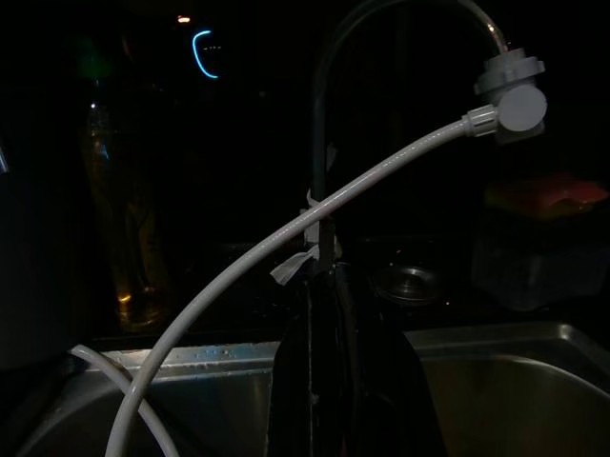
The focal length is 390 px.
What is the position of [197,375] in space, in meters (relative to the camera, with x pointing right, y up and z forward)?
(-0.102, -0.152, 0.372)

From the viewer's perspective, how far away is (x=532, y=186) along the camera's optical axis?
1.232 feet

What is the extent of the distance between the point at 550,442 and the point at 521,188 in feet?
0.820

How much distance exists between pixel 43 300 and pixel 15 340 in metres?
0.041

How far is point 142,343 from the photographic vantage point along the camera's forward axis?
39.1 centimetres

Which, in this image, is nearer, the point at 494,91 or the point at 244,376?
the point at 494,91

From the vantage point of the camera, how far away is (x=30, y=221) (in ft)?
1.043

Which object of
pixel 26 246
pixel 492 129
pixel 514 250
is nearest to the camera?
pixel 492 129

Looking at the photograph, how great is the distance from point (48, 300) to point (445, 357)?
0.381 metres

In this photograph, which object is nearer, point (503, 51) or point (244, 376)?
point (503, 51)

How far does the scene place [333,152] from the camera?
393 mm

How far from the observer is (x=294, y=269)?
0.387 metres

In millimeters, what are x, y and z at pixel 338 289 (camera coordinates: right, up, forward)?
(8, -16, 87)

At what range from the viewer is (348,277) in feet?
0.299

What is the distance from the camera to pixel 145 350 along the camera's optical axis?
38.5 cm

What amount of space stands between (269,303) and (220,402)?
114mm

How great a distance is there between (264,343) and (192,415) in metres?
0.099

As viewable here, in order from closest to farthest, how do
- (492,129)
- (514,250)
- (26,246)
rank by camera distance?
(492,129), (26,246), (514,250)

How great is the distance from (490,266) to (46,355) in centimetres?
46.0

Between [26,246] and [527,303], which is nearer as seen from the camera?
[26,246]

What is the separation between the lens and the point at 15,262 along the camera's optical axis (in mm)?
316

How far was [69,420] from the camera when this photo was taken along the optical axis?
1.095ft

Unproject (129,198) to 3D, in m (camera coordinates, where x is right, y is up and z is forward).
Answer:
(-0.158, 0.020, 0.349)
